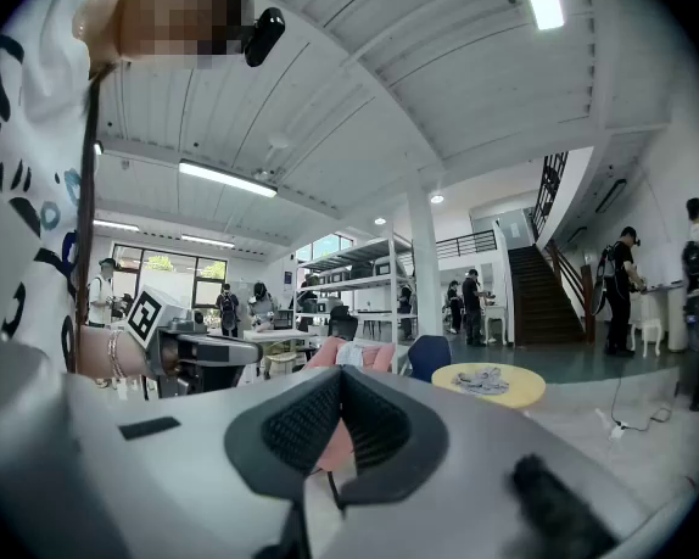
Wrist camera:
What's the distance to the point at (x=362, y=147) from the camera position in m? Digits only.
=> 1.87
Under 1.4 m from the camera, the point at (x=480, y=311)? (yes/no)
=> No
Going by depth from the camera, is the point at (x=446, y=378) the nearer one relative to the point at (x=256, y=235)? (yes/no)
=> Yes
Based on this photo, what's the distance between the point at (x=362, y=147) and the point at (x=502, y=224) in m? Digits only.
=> 7.89
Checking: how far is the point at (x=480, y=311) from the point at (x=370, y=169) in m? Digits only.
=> 3.29
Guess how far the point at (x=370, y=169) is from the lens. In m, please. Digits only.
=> 2.26
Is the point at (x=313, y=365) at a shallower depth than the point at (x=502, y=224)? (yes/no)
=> Yes
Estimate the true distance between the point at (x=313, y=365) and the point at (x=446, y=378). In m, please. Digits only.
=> 0.96
